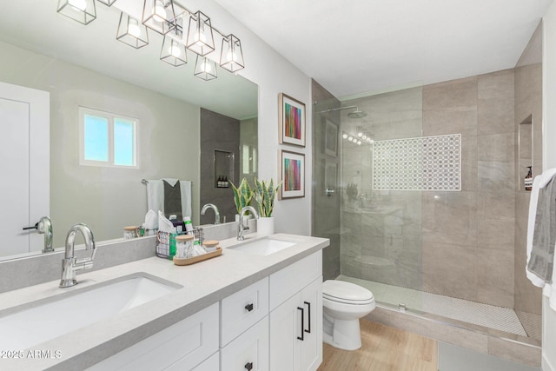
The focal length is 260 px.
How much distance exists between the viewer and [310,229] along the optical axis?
271 cm

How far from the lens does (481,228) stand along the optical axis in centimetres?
270

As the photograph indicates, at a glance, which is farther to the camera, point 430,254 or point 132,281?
point 430,254

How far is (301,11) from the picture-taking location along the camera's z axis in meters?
1.76

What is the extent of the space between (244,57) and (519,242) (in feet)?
9.56

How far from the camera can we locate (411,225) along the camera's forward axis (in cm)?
267

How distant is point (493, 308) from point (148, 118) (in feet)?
11.2

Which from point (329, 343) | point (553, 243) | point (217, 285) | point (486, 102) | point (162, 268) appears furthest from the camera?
point (486, 102)

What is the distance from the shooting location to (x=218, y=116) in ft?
5.84

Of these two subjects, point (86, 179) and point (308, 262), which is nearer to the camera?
point (86, 179)

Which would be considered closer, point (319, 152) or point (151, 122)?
point (151, 122)

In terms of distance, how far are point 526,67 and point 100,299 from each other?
333 cm

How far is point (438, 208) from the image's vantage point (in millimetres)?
2895

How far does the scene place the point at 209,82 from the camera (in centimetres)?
170

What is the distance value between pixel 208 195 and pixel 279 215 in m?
0.77

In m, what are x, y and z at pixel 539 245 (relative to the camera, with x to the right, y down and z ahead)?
(1.57, 0.36, 1.57)

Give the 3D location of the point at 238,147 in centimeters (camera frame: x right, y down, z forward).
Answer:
(-29, -28, 193)

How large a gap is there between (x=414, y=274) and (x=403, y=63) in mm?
2070

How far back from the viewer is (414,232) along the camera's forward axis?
2650 millimetres

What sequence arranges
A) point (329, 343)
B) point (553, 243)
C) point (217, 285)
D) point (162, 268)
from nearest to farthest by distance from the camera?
point (217, 285)
point (162, 268)
point (553, 243)
point (329, 343)

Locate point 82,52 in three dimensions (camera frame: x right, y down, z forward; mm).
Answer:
(-836, -567, 1110)

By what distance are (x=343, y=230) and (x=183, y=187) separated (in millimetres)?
2141

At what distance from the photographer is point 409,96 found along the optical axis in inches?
101
